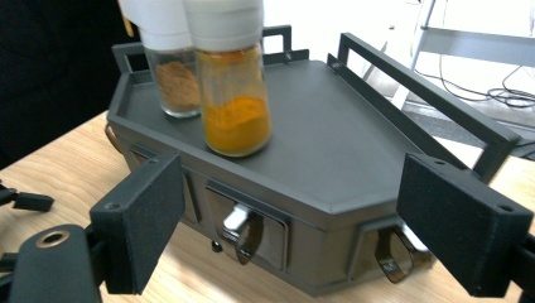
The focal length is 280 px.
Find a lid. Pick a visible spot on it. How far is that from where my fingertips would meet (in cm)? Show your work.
Where the fingertips would meet: at (288, 167), depth ≈ 11.2 cm
Lid: at (225, 22), depth ≈ 18.9 cm
Ahead = object depth - fingertip depth = 18.9 - 11.2 = 7.7 cm
Right of the fingertips ≈ -3.8 cm
Down from the fingertips ≈ -9.6 cm
Total distance = √(ahead² + right² + down²) = √(7.7² + (-3.8)² + (-9.6)²) = 12.9 cm
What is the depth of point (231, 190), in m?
0.215
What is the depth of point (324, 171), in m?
0.237
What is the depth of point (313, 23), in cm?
183.0
